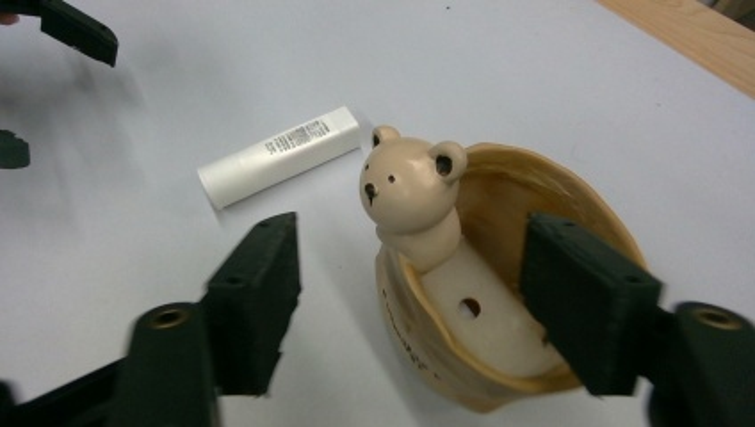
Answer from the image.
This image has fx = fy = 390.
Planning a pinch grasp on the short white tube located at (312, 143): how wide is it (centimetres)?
2.4 cm.
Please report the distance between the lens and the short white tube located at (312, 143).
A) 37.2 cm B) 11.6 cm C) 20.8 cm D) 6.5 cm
C
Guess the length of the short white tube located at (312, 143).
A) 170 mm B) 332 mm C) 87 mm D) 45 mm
C
